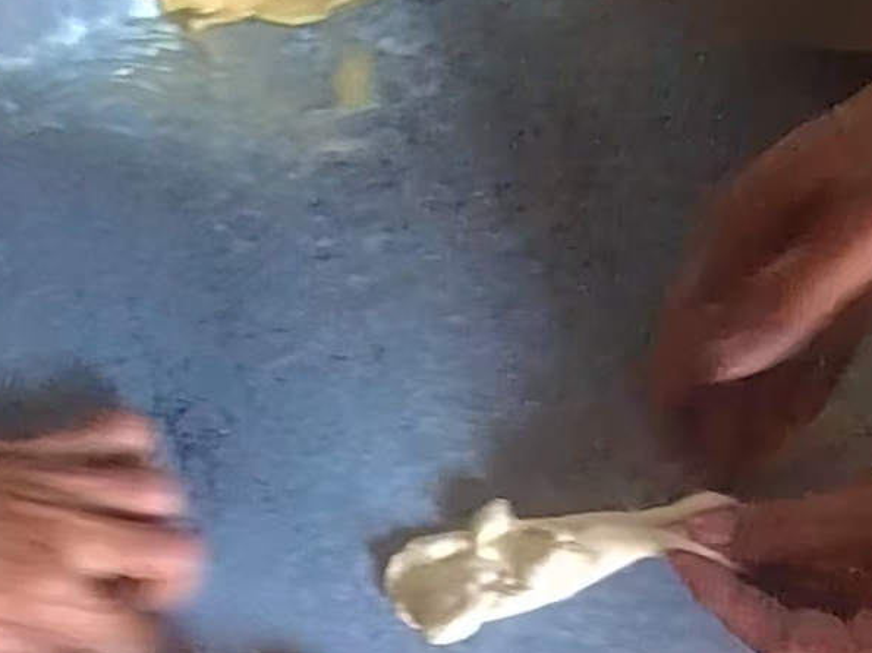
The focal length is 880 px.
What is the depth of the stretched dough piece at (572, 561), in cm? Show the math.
Edge pixels: (391, 608), (731, 498)
Real size ≈ 14.0 cm
Size in the image = √((731 - 391)² + (608 - 498)²) = 357 px
Distance from the camera = focal length × real size / size in the image = 880 × 14.0 / 357 = 34.5 cm
